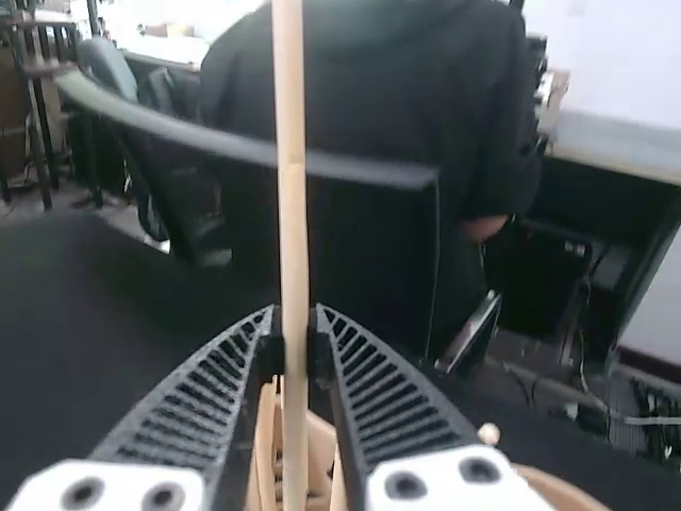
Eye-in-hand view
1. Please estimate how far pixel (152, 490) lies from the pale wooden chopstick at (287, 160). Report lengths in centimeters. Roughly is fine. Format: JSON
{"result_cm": 8}
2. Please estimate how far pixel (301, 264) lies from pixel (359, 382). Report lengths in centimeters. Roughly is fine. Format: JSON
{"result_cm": 4}
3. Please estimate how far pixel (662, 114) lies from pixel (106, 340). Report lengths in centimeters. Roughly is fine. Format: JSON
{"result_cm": 141}
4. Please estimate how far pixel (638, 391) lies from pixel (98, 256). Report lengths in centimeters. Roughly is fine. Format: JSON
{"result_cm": 140}
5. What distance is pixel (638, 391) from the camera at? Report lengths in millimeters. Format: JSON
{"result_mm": 1329}
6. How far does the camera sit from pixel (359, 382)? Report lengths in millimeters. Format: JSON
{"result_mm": 103}
